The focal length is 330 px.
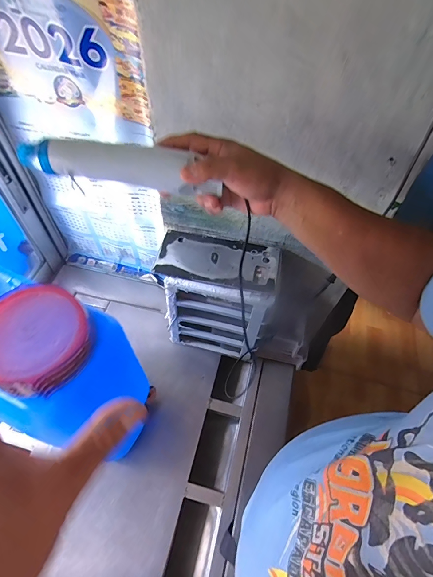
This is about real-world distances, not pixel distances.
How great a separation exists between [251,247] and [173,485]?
0.506 metres

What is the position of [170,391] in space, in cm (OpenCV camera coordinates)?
(-11.0, 24.5, 77.5)

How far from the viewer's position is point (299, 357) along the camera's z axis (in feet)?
2.556

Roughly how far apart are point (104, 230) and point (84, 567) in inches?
27.70

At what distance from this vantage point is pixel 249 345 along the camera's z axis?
2.434 ft

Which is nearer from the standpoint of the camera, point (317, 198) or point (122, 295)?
point (317, 198)

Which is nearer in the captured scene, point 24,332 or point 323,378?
point 24,332

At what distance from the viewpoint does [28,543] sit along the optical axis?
15.1cm

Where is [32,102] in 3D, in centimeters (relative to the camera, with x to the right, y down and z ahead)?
(-34.3, -34.7, 60.7)

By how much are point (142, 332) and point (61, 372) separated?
52.9 centimetres

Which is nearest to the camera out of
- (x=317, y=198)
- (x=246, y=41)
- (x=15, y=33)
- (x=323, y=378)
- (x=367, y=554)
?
(x=367, y=554)

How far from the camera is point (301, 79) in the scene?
0.431 meters

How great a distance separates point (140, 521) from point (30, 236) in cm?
70.5

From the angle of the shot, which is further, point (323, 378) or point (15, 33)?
point (323, 378)

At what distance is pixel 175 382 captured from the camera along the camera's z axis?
78.6 cm

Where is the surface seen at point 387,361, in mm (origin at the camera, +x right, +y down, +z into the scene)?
(791, 337, 1504)

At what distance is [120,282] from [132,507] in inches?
21.54

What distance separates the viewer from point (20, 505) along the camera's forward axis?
15.7 cm

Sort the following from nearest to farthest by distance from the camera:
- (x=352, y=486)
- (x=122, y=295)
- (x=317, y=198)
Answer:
(x=352, y=486)
(x=317, y=198)
(x=122, y=295)

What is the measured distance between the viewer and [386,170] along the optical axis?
510mm

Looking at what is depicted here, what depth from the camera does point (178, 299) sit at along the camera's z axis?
660 millimetres

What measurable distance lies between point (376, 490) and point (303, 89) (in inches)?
18.28

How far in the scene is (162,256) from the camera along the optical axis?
2.148 ft
